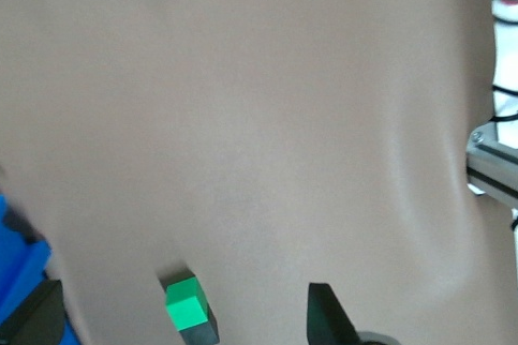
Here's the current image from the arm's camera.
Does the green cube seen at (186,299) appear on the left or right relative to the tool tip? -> Left.
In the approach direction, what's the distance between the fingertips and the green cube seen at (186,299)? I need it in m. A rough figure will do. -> 0.25m.
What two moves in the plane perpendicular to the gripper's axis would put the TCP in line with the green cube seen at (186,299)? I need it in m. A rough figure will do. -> Left 0.02m, down 0.11m.
